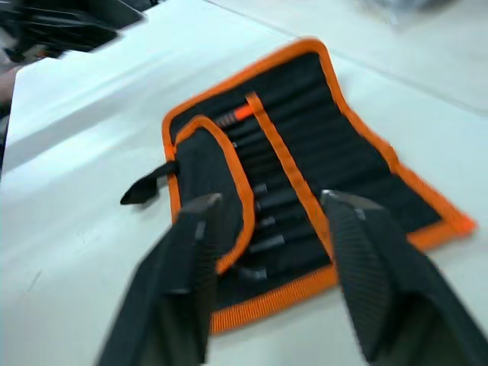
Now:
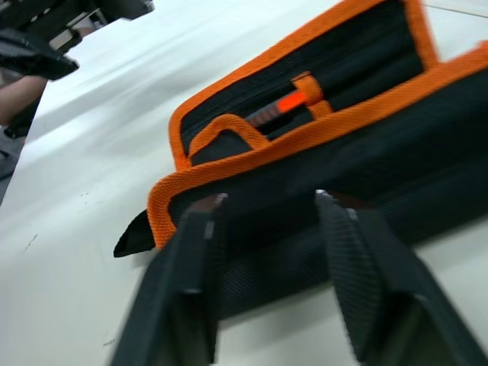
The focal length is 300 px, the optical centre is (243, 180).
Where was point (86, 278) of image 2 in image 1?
[100, 312]
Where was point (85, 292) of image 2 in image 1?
[101, 324]
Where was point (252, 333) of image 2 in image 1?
[249, 345]
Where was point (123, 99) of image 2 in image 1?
[102, 134]
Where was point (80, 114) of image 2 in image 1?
[57, 148]
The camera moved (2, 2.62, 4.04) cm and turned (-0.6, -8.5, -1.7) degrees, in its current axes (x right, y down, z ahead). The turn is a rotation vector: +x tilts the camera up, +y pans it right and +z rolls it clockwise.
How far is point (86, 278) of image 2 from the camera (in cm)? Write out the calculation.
In image 1: (100, 312)
Lens distortion: small
Without the rotation = (100, 312) rotated by (0.6, 8.5, 1.7) degrees = (148, 298)
Parallax in x = 148 − 86 = 62 px
Pixels from centre = 148 − 243 = -95 px
Depth = (focal length × move right − pixels from centre × move ahead) / parallax = (300 × 2 − (-95) × 4.04) / 62 = (600 − (-383.8)) / 62 = 983.8 / 62 = 15.9 cm
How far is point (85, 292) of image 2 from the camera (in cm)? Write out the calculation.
In image 1: (101, 324)
Lens distortion: small
Without the rotation = (101, 324) rotated by (0.6, 8.5, 1.7) degrees = (149, 309)
Parallax in x = 149 − 85 = 64 px
Pixels from centre = 149 − 243 = -94 px
Depth = (focal length × move right − pixels from centre × move ahead) / parallax = (300 × 2 − (-94) × 4.04) / 64 = (600 − (-379.76)) / 64 = 979.76 / 64 = 15.3 cm
